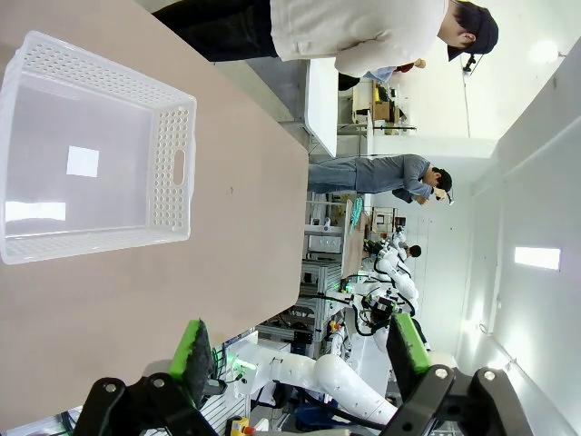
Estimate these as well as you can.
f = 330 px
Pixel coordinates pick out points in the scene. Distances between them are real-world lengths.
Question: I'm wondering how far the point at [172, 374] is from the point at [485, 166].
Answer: approx. 4.90 m

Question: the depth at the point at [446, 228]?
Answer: approx. 4.61 m

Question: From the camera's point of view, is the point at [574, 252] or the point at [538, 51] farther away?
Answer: the point at [538, 51]

